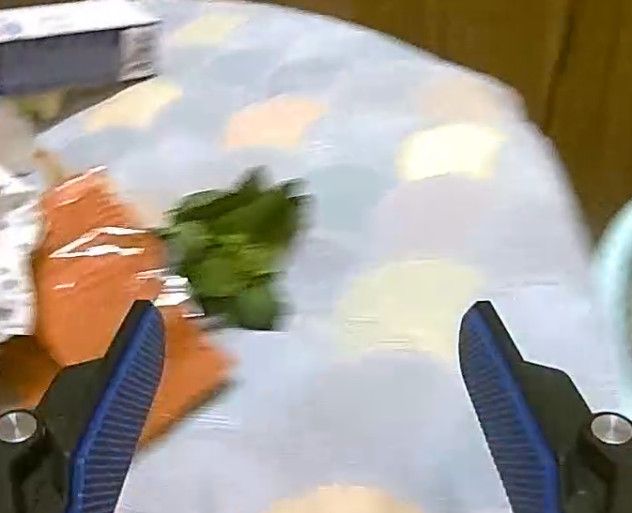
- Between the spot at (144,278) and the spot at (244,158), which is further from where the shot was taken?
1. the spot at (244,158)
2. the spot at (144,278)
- 1
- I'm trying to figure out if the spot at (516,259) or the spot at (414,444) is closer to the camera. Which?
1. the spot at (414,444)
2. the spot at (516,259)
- 1
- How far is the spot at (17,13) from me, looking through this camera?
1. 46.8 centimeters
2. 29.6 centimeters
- 2
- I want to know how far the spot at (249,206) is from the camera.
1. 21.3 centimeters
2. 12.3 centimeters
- 1
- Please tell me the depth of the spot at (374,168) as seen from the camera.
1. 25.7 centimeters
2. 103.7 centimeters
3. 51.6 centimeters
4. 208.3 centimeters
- 1
